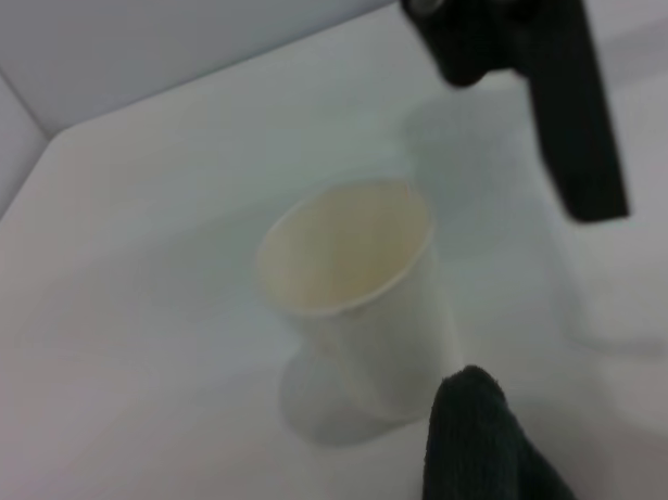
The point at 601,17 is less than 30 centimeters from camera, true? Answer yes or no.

No

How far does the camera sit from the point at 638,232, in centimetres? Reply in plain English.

Estimated at 30.9 centimeters.

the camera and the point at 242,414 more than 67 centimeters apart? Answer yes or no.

No

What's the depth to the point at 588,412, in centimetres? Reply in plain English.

Around 24.8 centimeters.

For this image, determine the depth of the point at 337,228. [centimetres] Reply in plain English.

27.0 centimeters from the camera.

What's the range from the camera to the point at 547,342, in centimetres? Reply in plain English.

27.9 centimeters.

